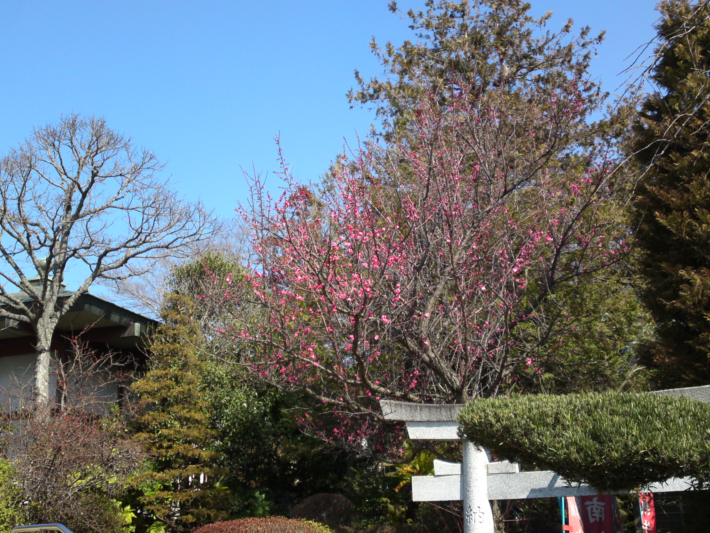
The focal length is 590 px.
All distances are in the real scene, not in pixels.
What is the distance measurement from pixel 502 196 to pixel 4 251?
1262 centimetres

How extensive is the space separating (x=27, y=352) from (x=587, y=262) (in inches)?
501

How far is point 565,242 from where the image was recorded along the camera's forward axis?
576 centimetres

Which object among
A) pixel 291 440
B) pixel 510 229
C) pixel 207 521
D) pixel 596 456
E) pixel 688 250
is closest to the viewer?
pixel 596 456

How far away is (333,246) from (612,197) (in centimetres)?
467

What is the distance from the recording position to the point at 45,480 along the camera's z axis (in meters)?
7.35

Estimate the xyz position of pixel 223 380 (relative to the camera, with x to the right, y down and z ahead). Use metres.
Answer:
(-2.65, 2.29, 11.92)

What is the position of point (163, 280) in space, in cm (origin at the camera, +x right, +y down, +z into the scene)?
(-713, 52, 2214)

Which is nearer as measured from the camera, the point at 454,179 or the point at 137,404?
the point at 454,179

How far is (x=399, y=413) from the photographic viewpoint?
490cm

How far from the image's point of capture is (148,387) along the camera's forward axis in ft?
30.4

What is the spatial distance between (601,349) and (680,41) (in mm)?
4040

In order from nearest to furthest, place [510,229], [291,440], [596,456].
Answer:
[596,456]
[510,229]
[291,440]

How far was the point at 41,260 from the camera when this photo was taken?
48.0 ft

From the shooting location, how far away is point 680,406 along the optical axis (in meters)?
3.29

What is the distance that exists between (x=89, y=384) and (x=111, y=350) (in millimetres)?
1834

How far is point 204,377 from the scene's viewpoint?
11.9 m

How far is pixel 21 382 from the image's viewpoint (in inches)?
523

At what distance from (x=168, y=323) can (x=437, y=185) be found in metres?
5.88

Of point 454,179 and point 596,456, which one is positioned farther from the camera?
point 454,179

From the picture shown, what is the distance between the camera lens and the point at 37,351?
42.6 feet

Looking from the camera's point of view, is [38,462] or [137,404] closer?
[38,462]

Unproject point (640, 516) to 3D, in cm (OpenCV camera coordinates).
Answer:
(450, 392, 910)
